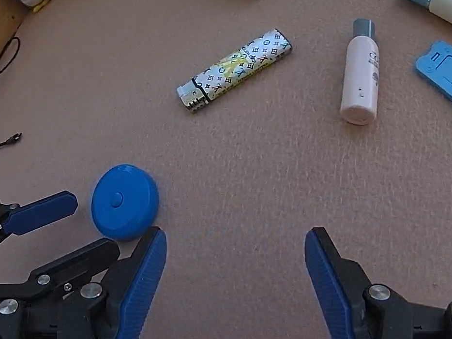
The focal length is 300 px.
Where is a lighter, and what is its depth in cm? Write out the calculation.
Position in the image: (233, 68)
Opposite edges: (182, 102), (286, 37)
Size in the image = √((286 − 182)² + (102 − 37)²) = 123 px
Real size ≈ 8.1 cm
Depth = focal length × real size ÷ size in the image = 300 × 8.1 ÷ 123 = 19.8 cm
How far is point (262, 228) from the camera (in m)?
0.156
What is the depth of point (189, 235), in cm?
16.8
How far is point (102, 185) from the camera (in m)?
0.186
